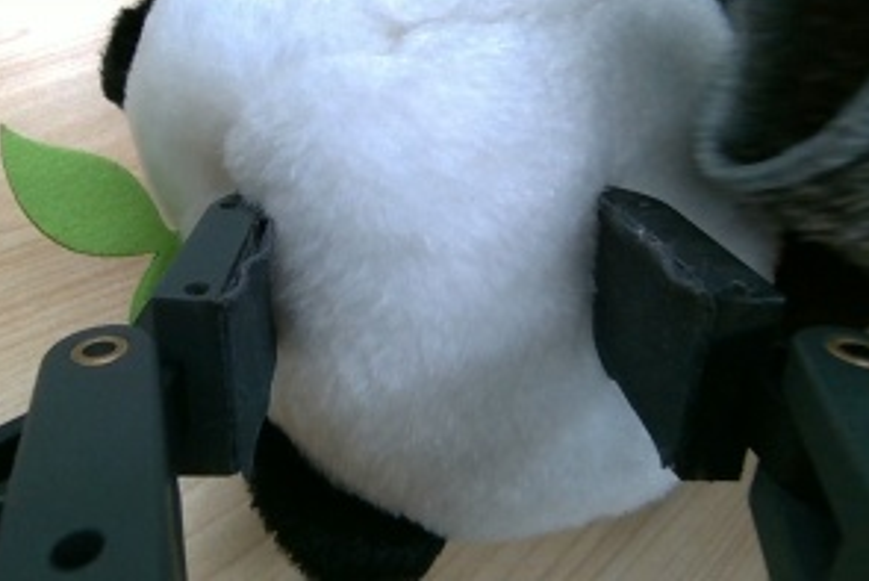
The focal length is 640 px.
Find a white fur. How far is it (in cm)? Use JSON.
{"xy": [437, 196], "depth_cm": 8.6}
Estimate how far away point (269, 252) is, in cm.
8.7
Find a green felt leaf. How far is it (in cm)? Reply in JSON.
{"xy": [81, 199], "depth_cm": 17.9}
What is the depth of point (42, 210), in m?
0.175
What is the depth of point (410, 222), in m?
0.086
